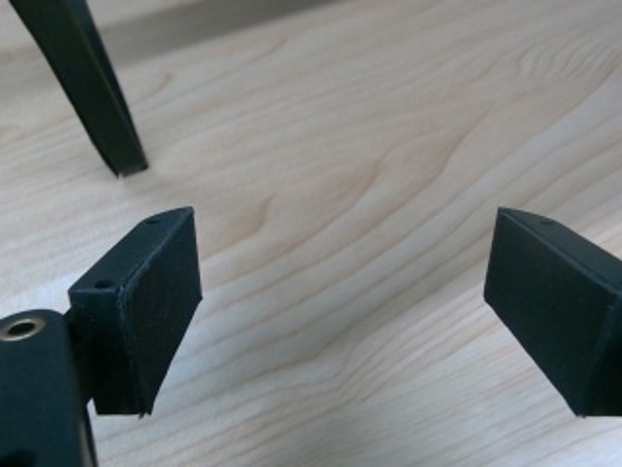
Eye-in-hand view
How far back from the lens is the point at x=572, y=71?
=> about 8.7 in
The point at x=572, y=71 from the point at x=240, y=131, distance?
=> about 7.0 in
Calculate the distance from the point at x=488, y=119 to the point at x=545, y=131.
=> about 1.0 in
